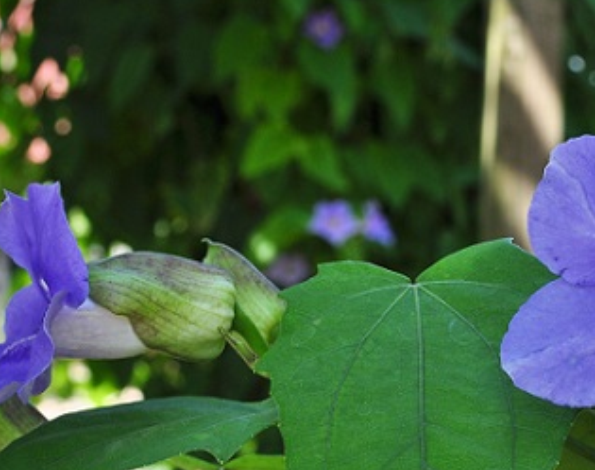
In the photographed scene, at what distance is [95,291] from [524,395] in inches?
5.6

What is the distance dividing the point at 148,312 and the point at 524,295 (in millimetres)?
113

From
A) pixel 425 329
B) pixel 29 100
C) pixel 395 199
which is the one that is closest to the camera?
pixel 425 329

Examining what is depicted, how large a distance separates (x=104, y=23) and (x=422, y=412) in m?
2.20

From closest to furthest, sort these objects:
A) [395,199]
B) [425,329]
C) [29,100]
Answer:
[425,329]
[395,199]
[29,100]

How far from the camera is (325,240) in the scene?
236 cm

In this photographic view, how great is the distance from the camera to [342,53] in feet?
7.88

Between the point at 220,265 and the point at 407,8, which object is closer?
the point at 220,265

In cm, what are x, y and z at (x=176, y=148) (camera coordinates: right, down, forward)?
(-22, -16, 260)

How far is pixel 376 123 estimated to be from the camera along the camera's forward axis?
256cm

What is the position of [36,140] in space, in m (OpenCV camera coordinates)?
(-0.54, -0.19, 2.99)

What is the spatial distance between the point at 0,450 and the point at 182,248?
86.2 inches

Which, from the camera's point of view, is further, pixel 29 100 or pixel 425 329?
pixel 29 100

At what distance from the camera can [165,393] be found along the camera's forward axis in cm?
242

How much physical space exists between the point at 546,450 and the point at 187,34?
2132 mm

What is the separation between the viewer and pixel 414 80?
247cm

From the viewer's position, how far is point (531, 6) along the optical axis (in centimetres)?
180

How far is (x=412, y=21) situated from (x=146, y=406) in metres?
2.02

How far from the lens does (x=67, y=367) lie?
3061mm

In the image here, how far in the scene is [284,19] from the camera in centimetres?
237

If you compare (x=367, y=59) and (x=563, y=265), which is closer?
(x=563, y=265)

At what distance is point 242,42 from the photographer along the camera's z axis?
238 centimetres

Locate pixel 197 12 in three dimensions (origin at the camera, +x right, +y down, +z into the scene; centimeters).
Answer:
(-17, -38, 248)
